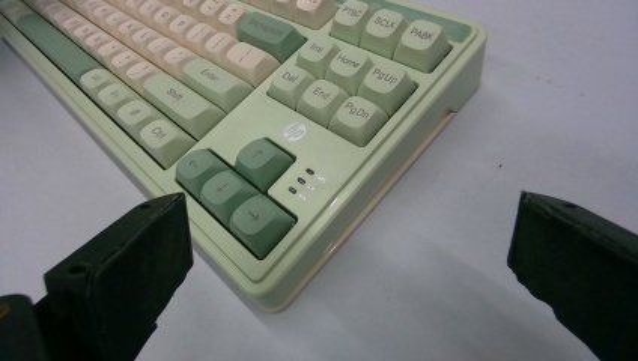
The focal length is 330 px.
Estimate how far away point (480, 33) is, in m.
0.149
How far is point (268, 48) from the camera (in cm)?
16.1
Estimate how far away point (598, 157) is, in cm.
13.8
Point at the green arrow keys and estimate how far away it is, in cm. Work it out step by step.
Position in the image: (232, 187)
Opposite edges: (211, 210), (240, 179)
Size in pixels = √((240 − 211)² + (210 − 179)²) = 42 px
True size ≈ 1.5 cm
Depth = focal length × true size / size in pixels = 330 × 1.5 / 42 = 11.8 cm
